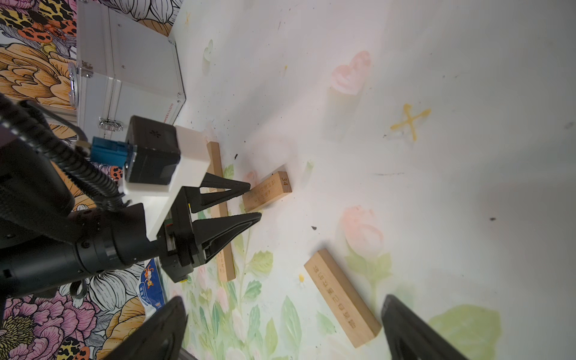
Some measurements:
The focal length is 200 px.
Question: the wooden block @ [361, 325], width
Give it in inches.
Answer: ~1.1 in

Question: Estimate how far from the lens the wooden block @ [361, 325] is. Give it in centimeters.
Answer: ~16.6 cm

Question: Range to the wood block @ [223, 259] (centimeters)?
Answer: ~31.4 cm

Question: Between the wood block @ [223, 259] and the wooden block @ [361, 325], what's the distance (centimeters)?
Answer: ~21.6 cm

